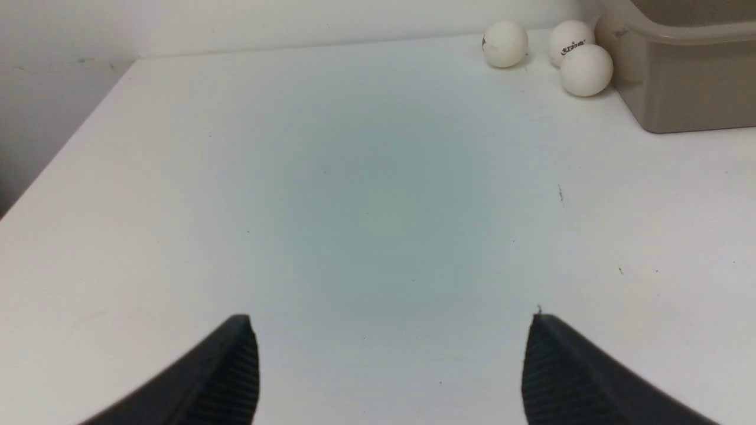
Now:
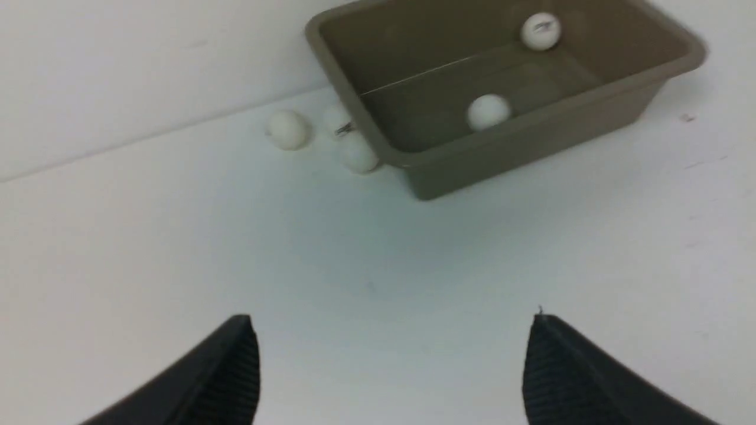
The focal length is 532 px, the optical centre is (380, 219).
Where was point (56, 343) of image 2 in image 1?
[277, 179]
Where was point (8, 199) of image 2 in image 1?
[262, 70]
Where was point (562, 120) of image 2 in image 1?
out of view
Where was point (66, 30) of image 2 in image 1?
out of view
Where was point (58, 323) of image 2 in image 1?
[283, 164]
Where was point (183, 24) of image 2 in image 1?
out of view
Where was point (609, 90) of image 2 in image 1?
out of view
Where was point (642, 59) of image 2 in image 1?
out of view
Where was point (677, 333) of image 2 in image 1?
out of view
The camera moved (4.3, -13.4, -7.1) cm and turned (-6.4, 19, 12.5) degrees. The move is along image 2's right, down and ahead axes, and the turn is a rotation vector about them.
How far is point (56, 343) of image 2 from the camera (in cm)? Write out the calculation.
In image 1: (277, 179)
Lens distortion: small
Without the rotation = (277, 179) rotated by (6.4, -19, -12.5) degrees = (57, 157)
Parallax in y = 157 − 343 = -186 px
Pixels from centre = 157 − 219 = -62 px
Depth = (focal length × move down − pixels from centre × move ahead) ÷ parallax = (532 × (-13.4) − (-62) × (-7.1)) ÷ (-186) = (-7128.8 − 440.2) ÷ (-186) = -7569 ÷ (-186) = 40.7 cm
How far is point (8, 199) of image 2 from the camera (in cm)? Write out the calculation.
In image 1: (262, 70)
Lens distortion: small
Without the rotation = (262, 70) rotated by (6.4, -19, -12.5) degrees = (0, 31)
Parallax in y = 31 − 199 = -168 px
Pixels from centre = 31 − 219 = -188 px
Depth = (focal length × move down − pixels from centre × move ahead) ÷ parallax = (532 × (-13.4) − (-188) × (-7.1)) ÷ (-168) = (-7128.8 − 1334.8) ÷ (-168) = -8463.6 ÷ (-168) = 50.4 cm
